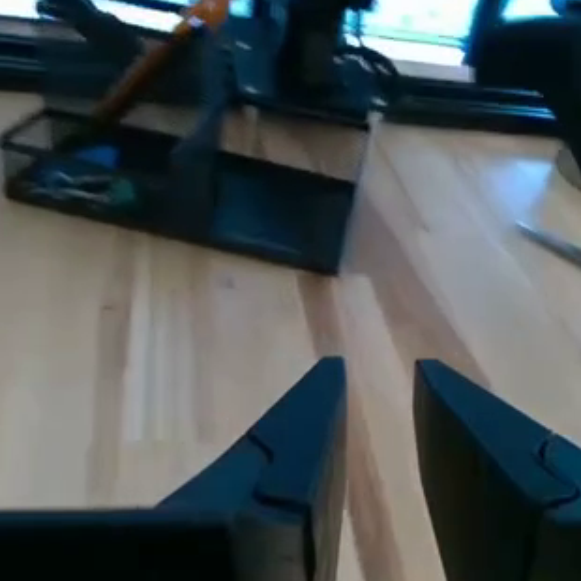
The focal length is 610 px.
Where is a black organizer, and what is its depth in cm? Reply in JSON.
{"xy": [192, 175], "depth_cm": 33.2}
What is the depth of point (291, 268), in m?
0.352
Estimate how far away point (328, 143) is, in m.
0.488
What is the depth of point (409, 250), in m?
0.389
